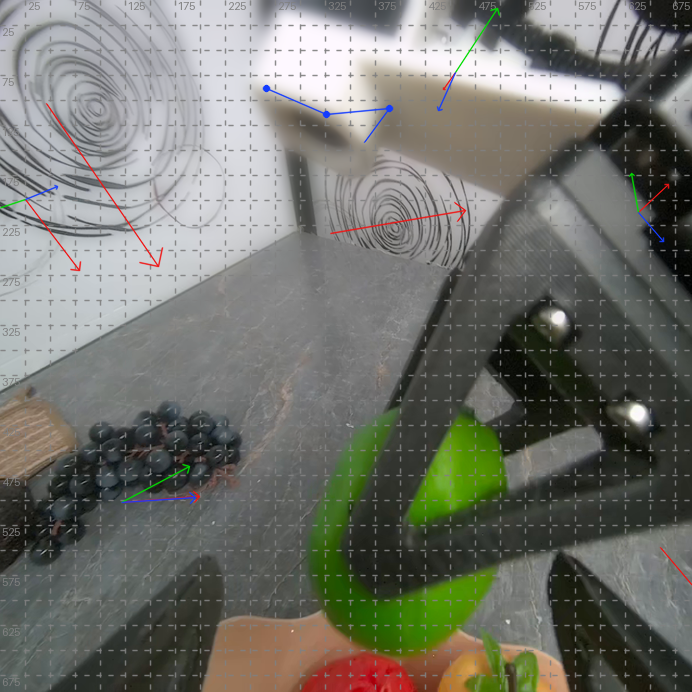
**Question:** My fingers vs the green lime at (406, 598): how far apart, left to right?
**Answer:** right: 0.2 inches

